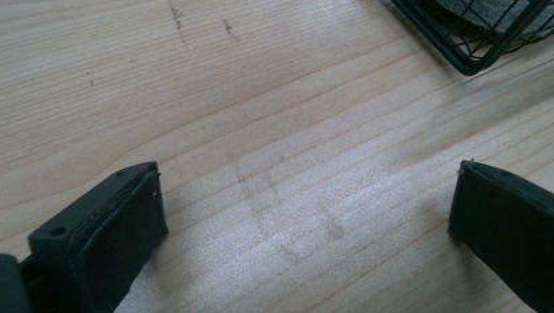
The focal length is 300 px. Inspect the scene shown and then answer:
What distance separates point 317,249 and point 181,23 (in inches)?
4.64

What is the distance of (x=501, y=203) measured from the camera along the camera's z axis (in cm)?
6.8

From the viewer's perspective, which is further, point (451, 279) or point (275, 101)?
point (275, 101)

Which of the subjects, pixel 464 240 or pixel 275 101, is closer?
pixel 464 240

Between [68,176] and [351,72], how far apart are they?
0.380ft

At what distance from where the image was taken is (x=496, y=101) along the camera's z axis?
11.8 centimetres

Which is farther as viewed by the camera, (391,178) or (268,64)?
(268,64)

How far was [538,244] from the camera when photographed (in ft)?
0.20

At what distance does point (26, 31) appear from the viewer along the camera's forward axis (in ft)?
0.44

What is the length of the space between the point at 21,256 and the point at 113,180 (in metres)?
0.05

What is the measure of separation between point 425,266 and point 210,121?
0.09 meters

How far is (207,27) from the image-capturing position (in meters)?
0.14

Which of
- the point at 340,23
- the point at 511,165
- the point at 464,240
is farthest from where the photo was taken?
the point at 340,23

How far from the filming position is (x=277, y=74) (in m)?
0.12

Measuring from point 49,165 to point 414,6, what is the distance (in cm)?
16.2

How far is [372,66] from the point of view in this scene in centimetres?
12.7

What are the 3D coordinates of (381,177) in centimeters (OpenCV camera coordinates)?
(3.7, 0.7, 10.4)

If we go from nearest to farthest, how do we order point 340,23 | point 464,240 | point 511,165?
1. point 464,240
2. point 511,165
3. point 340,23

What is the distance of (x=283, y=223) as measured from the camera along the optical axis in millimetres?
97

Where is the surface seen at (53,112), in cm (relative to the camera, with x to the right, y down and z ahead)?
(-8.9, -1.8, 11.6)

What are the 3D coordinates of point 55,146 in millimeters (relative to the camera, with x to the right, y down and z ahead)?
(-83, -4, 109)

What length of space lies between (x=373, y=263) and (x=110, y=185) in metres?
0.08

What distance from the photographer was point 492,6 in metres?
0.12
